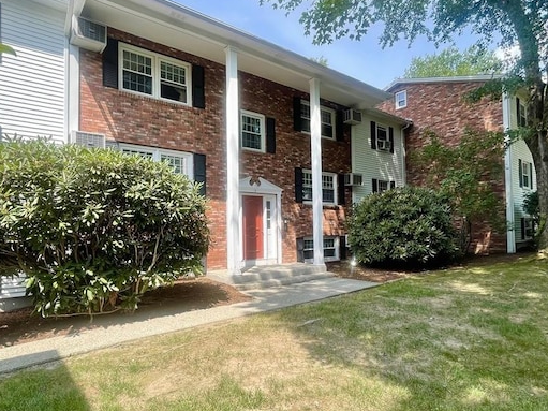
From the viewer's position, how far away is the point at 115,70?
329 inches

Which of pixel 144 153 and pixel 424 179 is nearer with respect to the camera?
pixel 144 153

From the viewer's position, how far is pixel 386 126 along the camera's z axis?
1598 centimetres

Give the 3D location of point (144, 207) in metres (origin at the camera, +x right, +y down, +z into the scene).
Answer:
(-2.04, 0.04, 5.46)

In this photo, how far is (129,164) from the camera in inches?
211

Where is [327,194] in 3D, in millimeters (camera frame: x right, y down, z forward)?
(1965, -373, 13166)

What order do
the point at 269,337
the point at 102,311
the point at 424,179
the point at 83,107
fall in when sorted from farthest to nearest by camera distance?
the point at 424,179
the point at 83,107
the point at 102,311
the point at 269,337

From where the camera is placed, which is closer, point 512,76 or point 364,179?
point 512,76

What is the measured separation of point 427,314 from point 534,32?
9.43 metres

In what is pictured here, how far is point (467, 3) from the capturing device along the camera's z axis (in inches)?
432

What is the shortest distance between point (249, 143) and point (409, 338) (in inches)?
305

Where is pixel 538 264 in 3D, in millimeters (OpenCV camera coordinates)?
(7042, 1590, 9593)

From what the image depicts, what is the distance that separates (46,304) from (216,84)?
7298mm

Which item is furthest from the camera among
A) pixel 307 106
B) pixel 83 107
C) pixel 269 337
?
pixel 307 106

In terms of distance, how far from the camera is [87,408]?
9.54 feet

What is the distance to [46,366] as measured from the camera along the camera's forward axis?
384 centimetres

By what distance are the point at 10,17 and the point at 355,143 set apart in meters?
11.3

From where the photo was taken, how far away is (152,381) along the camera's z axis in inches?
135

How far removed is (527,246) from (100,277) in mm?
16569

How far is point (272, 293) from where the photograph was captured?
769cm

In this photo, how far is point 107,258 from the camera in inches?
218

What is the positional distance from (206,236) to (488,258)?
11.2 m
